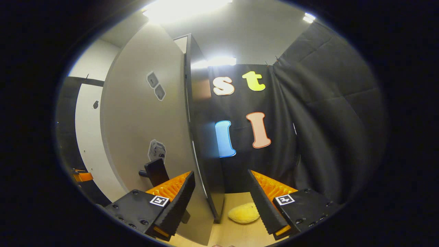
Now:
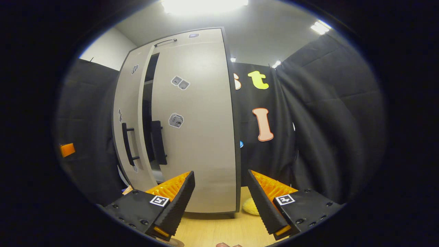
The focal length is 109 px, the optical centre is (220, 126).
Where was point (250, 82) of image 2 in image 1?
[244, 85]
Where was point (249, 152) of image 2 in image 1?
[243, 161]
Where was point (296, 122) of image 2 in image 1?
[297, 124]
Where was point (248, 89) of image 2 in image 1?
[242, 92]
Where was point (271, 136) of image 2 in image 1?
[268, 141]
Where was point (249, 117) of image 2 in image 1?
[244, 123]
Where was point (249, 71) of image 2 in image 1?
[244, 72]
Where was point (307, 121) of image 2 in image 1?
[308, 125]
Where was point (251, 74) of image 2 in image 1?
[246, 76]
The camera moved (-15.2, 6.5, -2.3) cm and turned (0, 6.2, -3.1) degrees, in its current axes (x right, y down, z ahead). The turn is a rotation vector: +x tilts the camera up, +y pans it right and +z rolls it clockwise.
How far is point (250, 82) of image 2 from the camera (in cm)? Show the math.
Match in image 1: (244, 85)
Lens distortion: too large to triangulate
Depth by eye: about 98.5 cm
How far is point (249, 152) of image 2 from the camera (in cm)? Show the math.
Match in image 1: (243, 161)
Lens distortion: too large to triangulate
Depth by eye: about 84.1 cm
